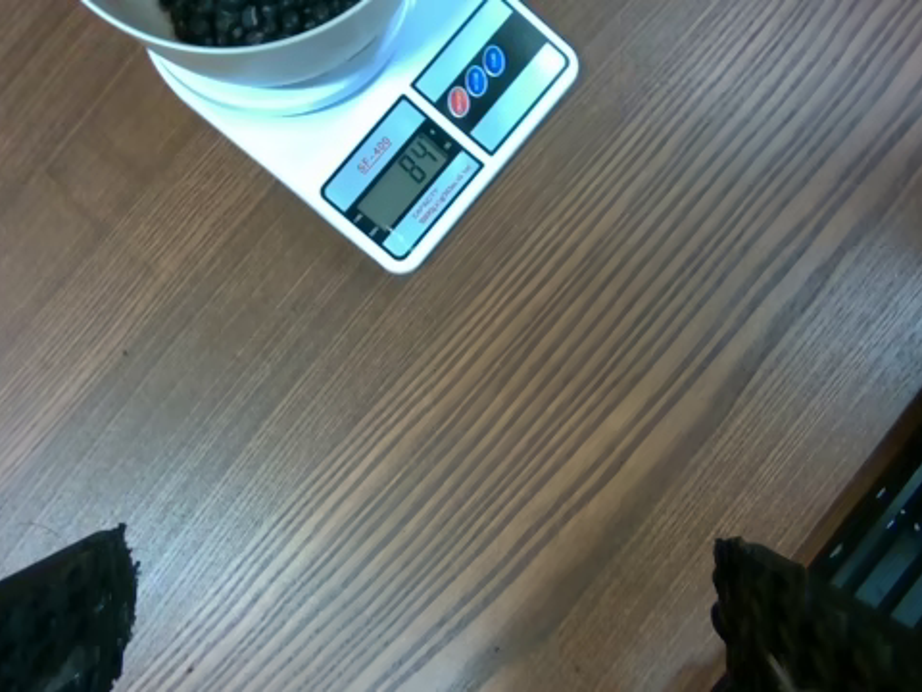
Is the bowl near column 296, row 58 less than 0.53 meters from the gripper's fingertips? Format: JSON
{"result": true}

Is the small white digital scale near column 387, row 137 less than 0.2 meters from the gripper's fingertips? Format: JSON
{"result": false}

